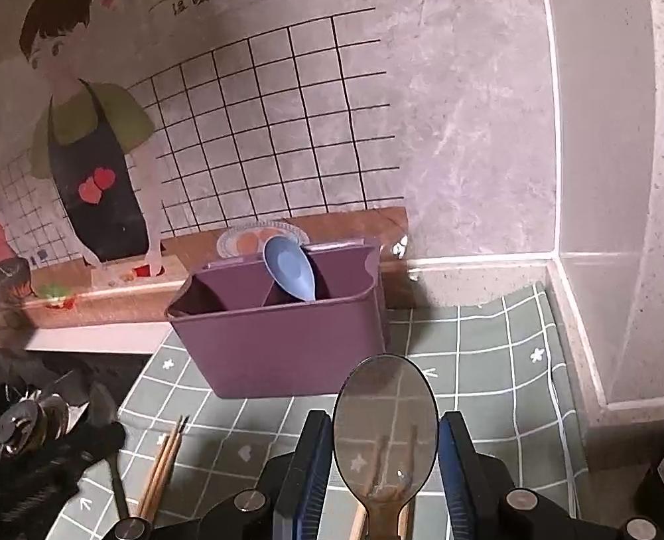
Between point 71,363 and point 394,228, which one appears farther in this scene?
point 71,363

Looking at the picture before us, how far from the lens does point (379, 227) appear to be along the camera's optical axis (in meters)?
0.41

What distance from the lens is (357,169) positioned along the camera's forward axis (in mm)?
385

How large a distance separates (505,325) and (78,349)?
0.61 meters

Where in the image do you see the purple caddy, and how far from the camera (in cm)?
(280,340), 33.0 cm

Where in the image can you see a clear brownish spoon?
[385, 437]

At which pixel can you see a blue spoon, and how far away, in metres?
(289, 268), 0.368 metres

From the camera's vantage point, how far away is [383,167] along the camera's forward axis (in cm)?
37.7

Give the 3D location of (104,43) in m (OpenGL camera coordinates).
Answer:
(-0.271, 0.268, -0.368)

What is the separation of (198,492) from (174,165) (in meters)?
0.34

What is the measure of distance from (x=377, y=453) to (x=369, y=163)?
0.30 m

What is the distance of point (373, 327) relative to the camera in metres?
0.32

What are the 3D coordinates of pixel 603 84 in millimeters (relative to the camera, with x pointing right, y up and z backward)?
(154, 116, -183)

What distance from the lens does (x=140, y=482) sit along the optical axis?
312 mm

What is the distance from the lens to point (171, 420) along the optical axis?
1.235 ft

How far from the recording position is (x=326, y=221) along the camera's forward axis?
42.3 centimetres

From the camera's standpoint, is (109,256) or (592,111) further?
(109,256)

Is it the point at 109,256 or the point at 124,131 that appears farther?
the point at 109,256

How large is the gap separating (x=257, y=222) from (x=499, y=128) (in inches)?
10.55

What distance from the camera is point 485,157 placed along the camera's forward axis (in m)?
0.34
